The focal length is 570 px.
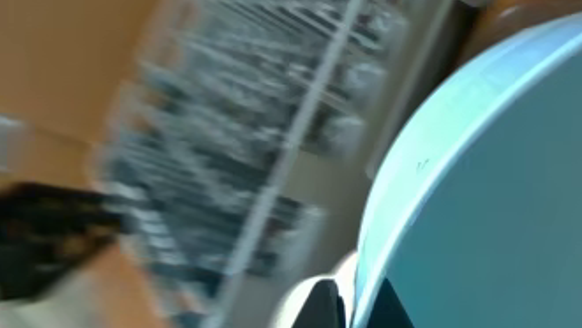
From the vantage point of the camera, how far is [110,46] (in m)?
0.91

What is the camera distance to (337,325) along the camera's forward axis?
7.8cm

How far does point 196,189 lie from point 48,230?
0.847 ft

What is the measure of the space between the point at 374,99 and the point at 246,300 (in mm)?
165

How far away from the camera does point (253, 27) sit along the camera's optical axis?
28.31 inches

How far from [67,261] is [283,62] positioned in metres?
0.31

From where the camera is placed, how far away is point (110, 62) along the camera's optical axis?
91.8cm

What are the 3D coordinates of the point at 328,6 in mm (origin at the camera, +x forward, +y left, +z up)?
(582, -40, 164)

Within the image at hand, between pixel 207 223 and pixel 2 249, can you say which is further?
pixel 207 223

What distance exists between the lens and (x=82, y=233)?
43.2 centimetres

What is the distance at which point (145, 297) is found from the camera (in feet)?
2.55

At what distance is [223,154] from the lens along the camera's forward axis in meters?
0.67

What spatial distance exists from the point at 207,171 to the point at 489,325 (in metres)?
0.56

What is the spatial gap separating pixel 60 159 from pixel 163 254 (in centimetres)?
44.9

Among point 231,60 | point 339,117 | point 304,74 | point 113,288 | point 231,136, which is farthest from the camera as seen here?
point 113,288

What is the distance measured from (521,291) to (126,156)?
2.334 ft

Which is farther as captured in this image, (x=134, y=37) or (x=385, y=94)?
(x=134, y=37)

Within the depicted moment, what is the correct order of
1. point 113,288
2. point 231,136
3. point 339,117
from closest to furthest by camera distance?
point 339,117 < point 231,136 < point 113,288

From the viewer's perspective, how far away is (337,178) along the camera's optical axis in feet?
1.33

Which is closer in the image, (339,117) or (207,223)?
(339,117)

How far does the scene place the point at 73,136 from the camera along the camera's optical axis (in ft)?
3.08

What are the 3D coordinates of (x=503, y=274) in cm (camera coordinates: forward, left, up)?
(13.3, -5.0, -2.6)

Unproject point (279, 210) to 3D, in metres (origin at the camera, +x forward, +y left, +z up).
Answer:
(0.398, 0.007, -0.031)
